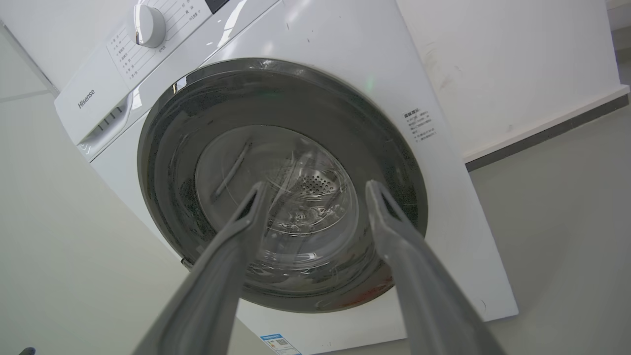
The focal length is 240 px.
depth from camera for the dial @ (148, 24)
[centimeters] 37.8 centimeters
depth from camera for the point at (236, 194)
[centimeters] 49.7 centimeters
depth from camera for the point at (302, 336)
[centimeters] 63.1 centimeters
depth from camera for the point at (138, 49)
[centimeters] 41.6 centimeters
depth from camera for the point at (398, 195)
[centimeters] 33.7 centimeters
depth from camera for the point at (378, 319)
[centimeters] 53.5 centimeters
